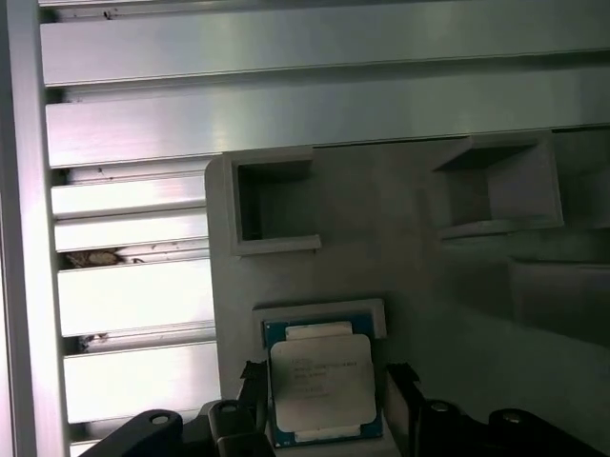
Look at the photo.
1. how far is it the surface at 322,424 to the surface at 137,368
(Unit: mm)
89 mm
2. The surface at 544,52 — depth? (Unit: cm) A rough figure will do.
19 cm
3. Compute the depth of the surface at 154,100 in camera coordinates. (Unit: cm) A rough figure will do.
18 cm
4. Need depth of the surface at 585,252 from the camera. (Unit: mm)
184 mm
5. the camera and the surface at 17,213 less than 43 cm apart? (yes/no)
yes
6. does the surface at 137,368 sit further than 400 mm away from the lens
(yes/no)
no
